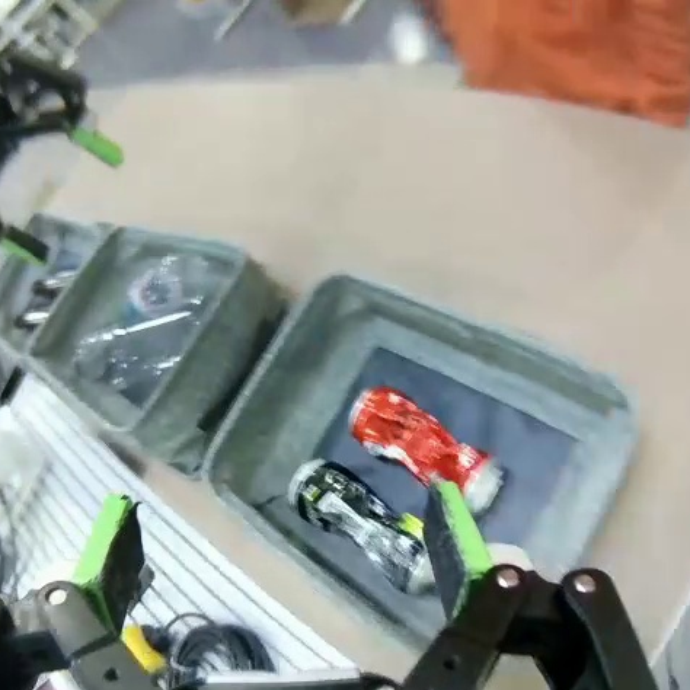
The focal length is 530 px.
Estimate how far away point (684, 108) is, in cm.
44.9
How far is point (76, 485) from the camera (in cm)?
85.5
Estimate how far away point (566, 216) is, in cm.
43.7
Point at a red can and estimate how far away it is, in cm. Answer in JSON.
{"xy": [390, 425], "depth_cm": 41.4}
